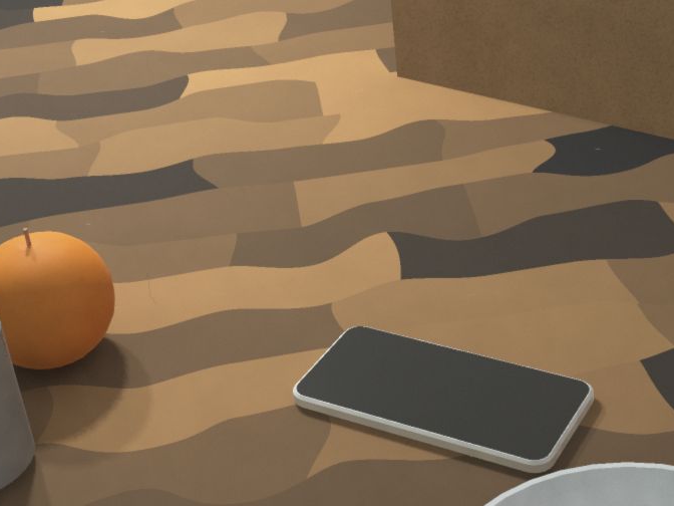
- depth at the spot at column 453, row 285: 80.7 cm
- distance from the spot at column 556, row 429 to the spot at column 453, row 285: 15.8 cm
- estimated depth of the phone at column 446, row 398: 70.2 cm
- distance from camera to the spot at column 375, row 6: 121.0 cm
